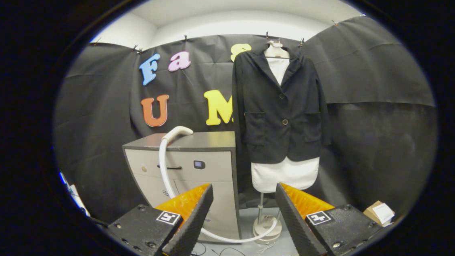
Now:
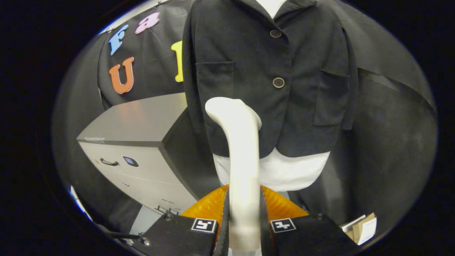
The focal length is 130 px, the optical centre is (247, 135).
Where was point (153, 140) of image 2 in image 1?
[227, 146]
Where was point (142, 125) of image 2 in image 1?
[211, 142]
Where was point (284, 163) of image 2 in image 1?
[293, 166]
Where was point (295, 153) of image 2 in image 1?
[298, 159]
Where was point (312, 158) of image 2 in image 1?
[309, 162]
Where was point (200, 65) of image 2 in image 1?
[248, 113]
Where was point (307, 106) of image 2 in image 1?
[299, 132]
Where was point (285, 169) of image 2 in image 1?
[294, 170]
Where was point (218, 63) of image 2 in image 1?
[257, 113]
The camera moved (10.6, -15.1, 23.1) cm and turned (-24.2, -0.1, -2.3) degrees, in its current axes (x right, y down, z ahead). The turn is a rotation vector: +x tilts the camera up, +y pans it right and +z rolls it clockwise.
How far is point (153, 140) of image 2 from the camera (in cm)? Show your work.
In image 1: (227, 146)
Lens distortion: too large to triangulate
Depth by eye ~ 18.4 cm
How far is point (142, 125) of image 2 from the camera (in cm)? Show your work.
In image 1: (211, 142)
Lens distortion: too large to triangulate
Depth by eye ~ 22.4 cm
